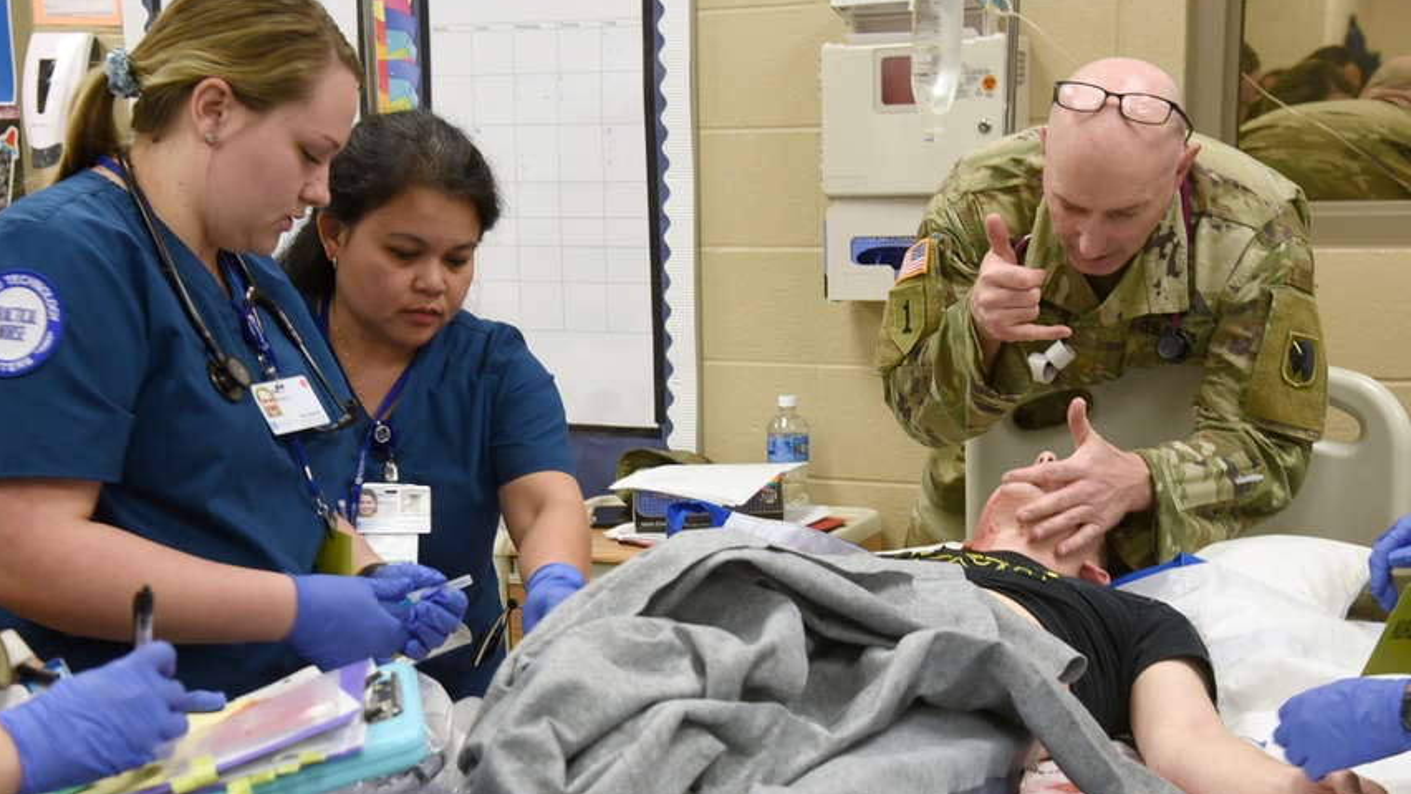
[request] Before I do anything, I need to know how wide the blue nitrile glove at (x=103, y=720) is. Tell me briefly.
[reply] Maybe 0.08 metres.
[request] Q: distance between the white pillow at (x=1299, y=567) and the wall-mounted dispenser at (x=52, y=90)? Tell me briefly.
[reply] approx 2.09 metres
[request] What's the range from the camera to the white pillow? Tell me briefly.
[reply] Around 2.92 metres.
